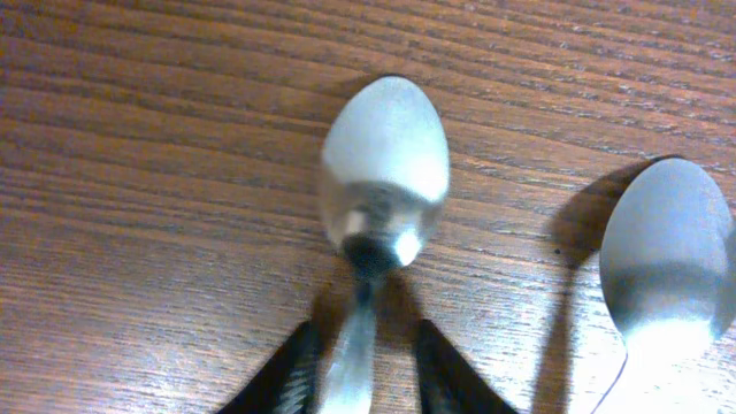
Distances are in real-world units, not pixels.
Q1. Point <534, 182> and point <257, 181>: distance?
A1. around 6.7 centimeters

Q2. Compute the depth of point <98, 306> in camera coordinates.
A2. around 9.8 centimeters

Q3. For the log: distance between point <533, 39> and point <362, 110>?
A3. around 4.2 centimeters

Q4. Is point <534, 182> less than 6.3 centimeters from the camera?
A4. no

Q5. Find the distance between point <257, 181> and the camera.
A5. around 9.1 centimeters

